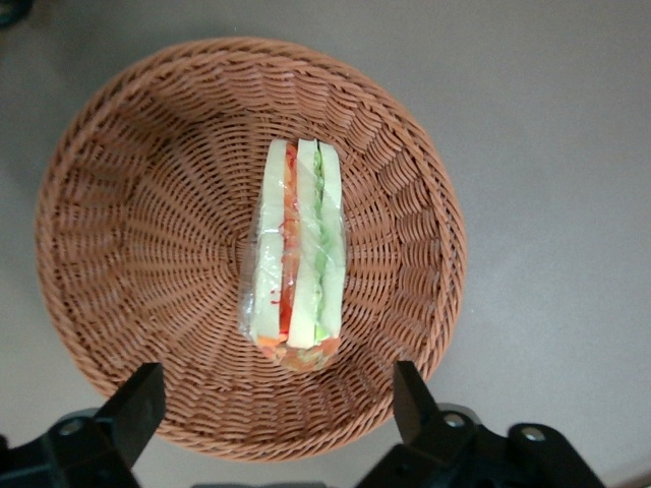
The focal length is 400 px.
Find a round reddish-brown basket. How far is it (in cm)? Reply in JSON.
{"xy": [150, 188], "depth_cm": 30.1}
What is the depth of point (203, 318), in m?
0.319
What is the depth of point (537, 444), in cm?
9.7
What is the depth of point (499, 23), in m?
0.281
